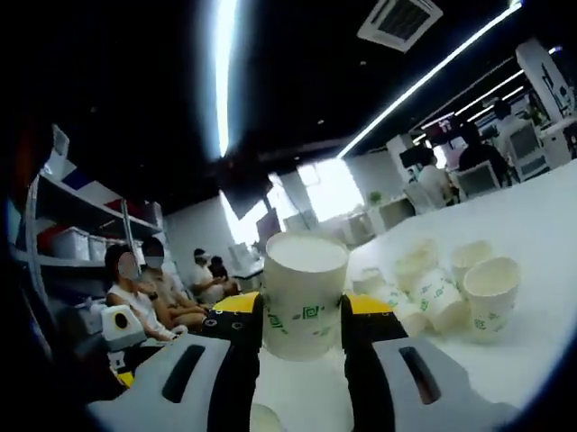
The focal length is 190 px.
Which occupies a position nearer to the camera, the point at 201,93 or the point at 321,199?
the point at 201,93

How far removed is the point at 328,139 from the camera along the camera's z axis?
4.434 metres

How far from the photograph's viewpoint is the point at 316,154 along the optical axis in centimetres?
503.9

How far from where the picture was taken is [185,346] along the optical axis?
47 mm

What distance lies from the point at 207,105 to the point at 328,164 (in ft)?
12.888

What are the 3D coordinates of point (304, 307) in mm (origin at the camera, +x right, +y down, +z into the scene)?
(2, 54, 96)

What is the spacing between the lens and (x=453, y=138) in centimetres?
194.4

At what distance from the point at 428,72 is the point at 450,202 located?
258.2 cm

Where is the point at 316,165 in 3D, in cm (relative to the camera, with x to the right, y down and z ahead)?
(47.3, -124.2, 525.1)

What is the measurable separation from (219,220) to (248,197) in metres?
3.698

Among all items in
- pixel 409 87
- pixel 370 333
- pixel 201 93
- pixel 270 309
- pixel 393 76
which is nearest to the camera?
pixel 370 333

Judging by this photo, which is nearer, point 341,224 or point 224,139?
point 224,139

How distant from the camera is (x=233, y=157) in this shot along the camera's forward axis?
0.952 meters

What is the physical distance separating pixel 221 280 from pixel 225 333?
2985 millimetres

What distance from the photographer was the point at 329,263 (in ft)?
0.333

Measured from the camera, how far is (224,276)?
2.843m

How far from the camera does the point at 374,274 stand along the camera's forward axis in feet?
0.968

